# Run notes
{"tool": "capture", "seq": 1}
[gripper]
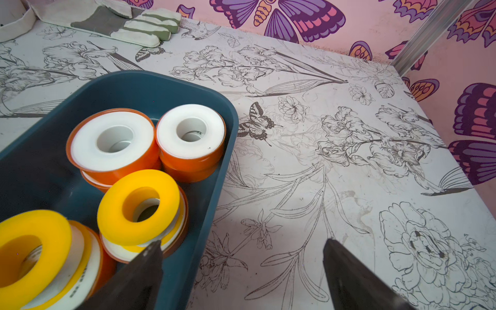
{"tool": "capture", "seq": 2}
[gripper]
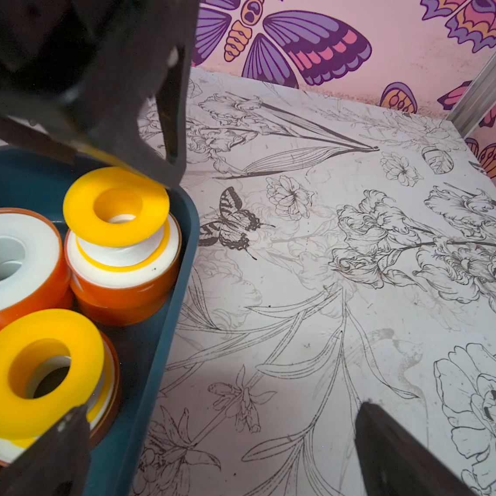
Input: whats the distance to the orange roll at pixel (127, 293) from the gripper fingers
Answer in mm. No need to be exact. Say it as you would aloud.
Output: one hundred five millimetres
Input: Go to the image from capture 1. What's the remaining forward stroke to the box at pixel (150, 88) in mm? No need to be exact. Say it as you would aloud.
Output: one hundred sixty-four millimetres
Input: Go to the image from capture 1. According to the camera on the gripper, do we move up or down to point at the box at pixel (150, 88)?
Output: up
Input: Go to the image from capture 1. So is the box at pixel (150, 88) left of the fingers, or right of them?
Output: left
